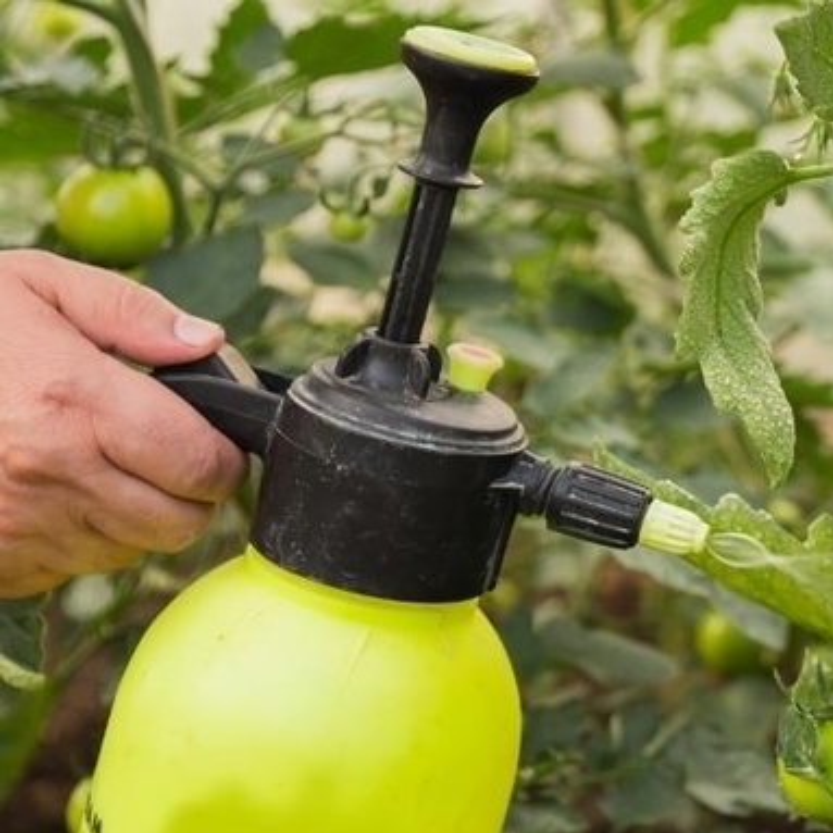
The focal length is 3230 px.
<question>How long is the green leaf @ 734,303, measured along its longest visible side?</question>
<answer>about 10.5 cm</answer>
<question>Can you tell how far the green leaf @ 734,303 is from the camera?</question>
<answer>about 104.6 cm</answer>
